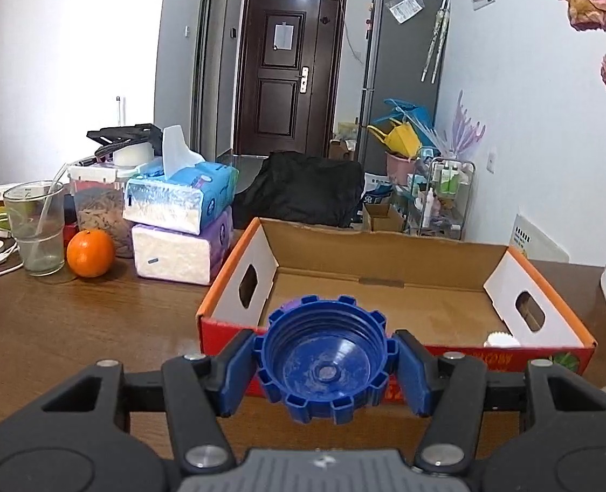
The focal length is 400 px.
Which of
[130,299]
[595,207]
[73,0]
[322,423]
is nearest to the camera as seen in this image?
[322,423]

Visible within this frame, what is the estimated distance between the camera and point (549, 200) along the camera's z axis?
47.64 inches

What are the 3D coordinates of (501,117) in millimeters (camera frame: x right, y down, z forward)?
(911, -593, 1635)

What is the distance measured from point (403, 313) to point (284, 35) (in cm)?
447.3

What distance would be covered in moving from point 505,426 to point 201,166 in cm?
43.7

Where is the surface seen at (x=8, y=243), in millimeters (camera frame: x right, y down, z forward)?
(-452, -1, 498)

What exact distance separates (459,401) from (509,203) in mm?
1699

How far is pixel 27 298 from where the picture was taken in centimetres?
38.6

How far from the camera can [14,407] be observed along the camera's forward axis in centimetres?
24.6

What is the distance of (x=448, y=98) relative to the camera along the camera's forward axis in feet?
8.161

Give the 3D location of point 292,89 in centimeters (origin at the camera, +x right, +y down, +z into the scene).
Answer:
(-13.5, -179.8, 439.8)

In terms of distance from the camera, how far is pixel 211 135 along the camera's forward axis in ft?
12.394

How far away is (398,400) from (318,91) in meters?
4.504

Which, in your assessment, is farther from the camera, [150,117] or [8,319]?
[150,117]

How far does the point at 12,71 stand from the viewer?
235.8 centimetres

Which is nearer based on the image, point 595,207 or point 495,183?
point 595,207

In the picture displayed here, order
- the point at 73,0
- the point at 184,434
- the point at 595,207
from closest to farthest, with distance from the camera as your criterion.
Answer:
the point at 184,434 → the point at 595,207 → the point at 73,0

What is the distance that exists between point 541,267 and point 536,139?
98.6cm

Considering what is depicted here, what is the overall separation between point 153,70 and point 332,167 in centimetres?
154.1

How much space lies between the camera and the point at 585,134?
98.9 centimetres

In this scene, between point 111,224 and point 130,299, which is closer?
point 130,299

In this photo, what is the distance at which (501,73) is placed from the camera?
1.636 meters

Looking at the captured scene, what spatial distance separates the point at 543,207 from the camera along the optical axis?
1257 millimetres
